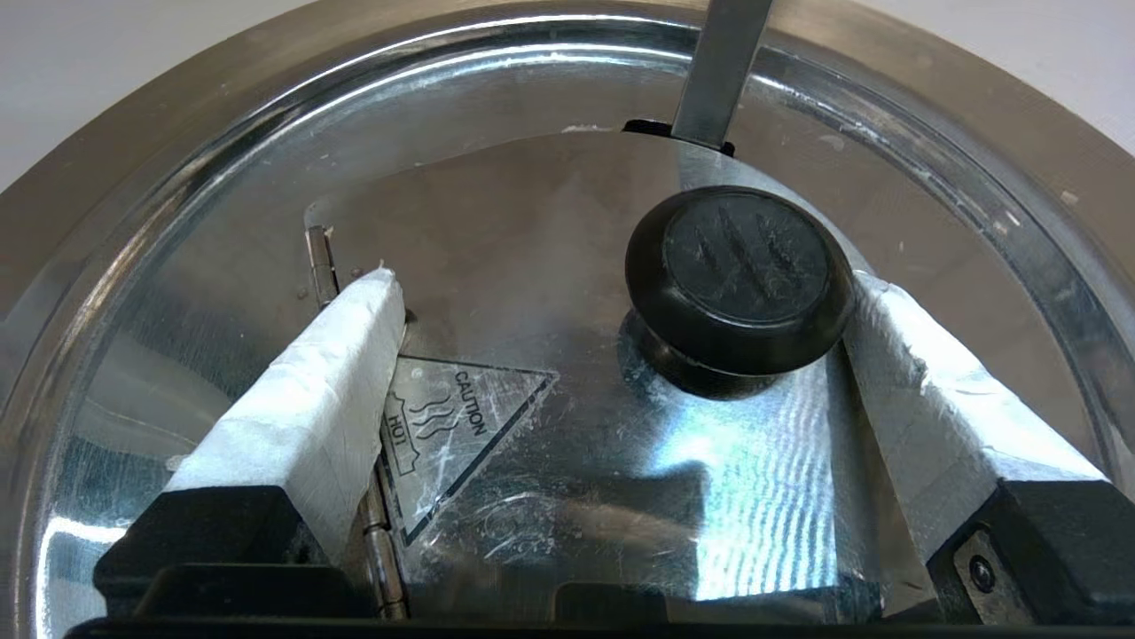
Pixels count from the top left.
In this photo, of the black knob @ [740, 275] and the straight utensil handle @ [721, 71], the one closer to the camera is the black knob.
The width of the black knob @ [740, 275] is 4.3 cm.
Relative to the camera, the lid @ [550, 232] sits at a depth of 13.6 cm.
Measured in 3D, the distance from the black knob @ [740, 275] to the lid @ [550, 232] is 4.9 cm.
